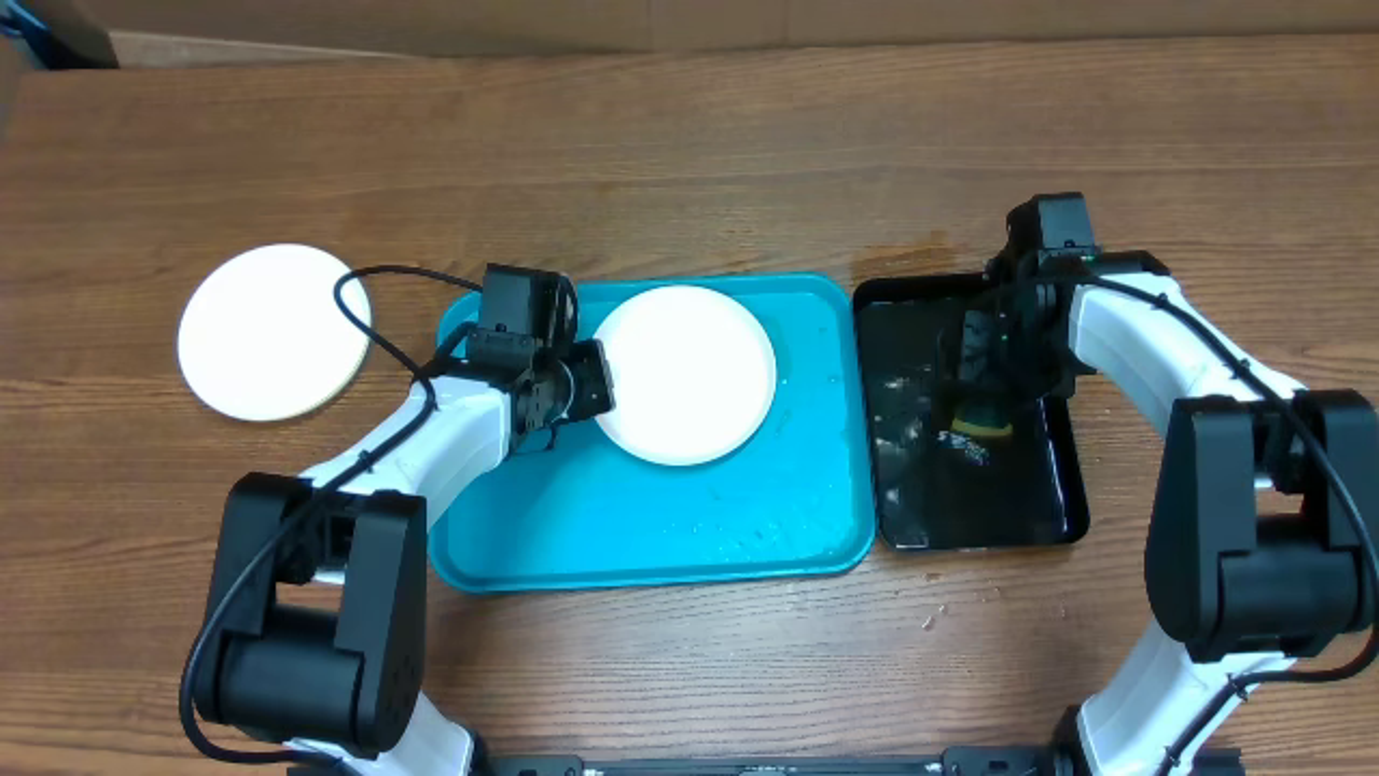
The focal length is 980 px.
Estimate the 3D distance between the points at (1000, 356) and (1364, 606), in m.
0.38
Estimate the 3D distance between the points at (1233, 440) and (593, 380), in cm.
50.2
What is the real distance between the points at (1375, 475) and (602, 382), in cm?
54.6
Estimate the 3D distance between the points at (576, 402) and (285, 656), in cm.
41.0
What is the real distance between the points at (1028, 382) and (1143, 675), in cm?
29.6
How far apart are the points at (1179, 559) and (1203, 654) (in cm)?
5.3
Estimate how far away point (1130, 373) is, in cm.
60.0
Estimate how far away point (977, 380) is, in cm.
84.3
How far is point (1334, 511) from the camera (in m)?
0.48
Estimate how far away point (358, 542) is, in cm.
46.4
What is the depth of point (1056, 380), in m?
0.85
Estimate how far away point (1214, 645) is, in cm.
49.9
